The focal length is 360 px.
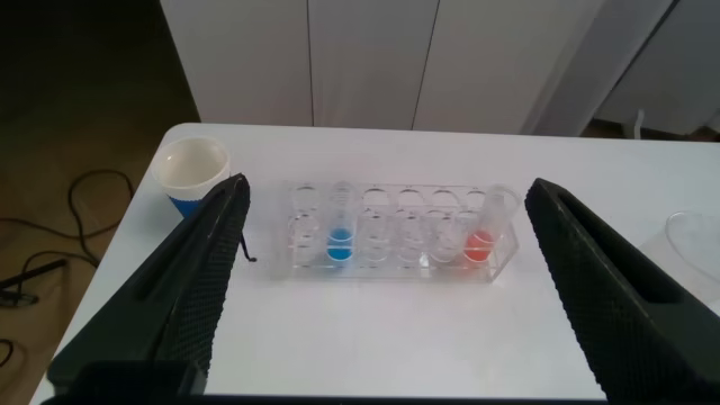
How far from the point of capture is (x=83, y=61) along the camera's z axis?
198.6 cm

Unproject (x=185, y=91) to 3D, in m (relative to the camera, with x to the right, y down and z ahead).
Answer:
(-0.861, -0.561, 1.853)

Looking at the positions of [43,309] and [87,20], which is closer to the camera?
[43,309]

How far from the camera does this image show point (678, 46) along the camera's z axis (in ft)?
4.45

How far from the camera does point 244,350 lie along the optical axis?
343 mm

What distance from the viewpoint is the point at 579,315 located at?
88 millimetres

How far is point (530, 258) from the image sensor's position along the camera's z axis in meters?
0.42

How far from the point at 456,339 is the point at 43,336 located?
127.6cm

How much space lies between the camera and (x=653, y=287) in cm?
7.6

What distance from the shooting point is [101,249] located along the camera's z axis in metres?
1.27

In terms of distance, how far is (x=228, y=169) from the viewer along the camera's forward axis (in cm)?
37.9

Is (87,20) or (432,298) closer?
(432,298)

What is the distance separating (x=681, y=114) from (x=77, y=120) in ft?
8.87

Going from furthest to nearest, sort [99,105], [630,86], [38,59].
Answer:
[38,59], [99,105], [630,86]

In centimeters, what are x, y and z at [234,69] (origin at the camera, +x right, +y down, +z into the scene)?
(-38.9, -43.3, 118.7)

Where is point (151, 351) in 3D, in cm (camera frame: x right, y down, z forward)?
(-3.6, 2.7, 6.4)

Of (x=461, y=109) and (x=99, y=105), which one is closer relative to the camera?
(x=461, y=109)

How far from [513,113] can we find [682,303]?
1174 mm

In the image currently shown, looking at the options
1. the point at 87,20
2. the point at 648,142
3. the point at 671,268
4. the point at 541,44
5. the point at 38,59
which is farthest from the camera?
the point at 87,20

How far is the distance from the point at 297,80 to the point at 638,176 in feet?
3.47

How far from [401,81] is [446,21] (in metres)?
0.26

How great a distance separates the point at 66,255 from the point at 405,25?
1382 millimetres

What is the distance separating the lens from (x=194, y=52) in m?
1.11
